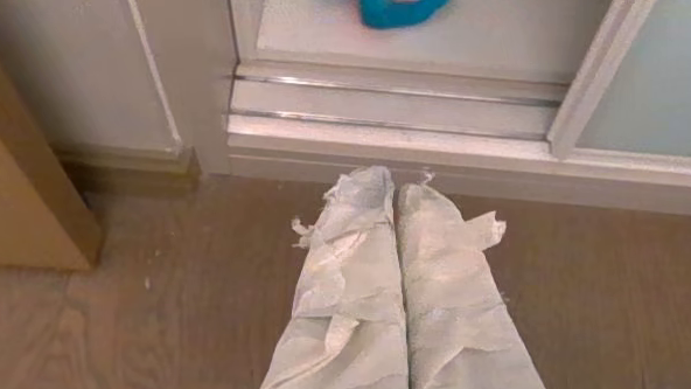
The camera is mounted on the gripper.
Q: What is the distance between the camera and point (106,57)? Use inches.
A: 24.9 in
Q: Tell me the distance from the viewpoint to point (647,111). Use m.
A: 0.715 m
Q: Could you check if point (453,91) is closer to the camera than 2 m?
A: yes
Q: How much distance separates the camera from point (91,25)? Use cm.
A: 59.5 cm
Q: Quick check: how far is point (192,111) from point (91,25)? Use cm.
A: 14.8 cm
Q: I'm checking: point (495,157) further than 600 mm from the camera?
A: yes
